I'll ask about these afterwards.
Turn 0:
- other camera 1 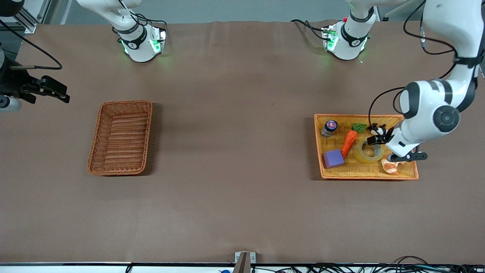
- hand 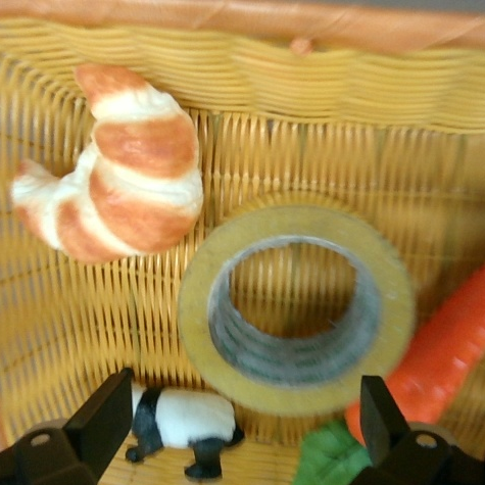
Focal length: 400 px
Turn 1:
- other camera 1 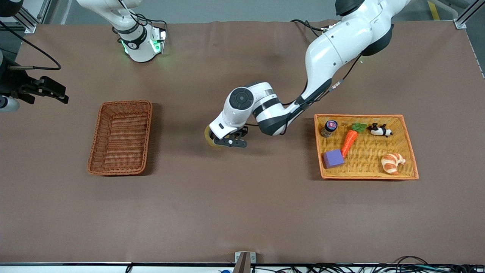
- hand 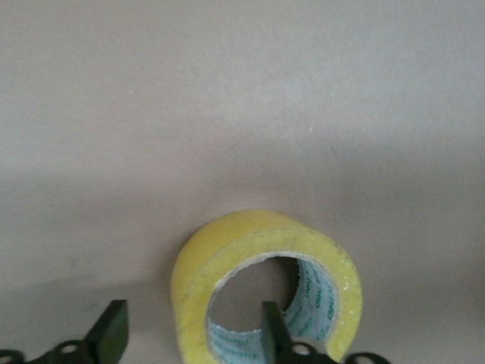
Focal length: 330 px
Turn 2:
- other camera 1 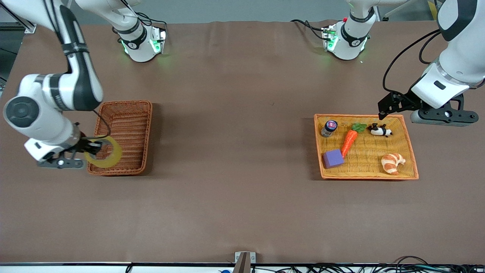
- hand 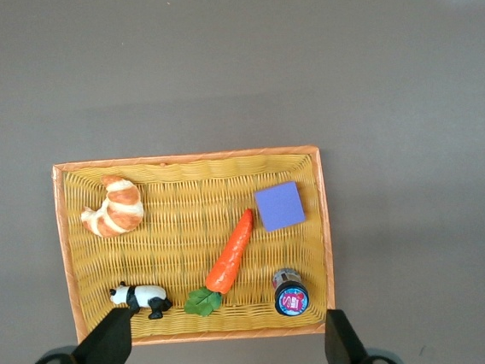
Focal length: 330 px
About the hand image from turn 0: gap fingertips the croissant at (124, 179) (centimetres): 11.0
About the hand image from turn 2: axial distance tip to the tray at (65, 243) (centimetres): 32.5
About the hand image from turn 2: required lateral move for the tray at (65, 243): left
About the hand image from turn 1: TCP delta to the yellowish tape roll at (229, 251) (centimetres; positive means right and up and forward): 1.8, 3.8, 0.6
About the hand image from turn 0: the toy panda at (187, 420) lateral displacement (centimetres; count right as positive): -4.0
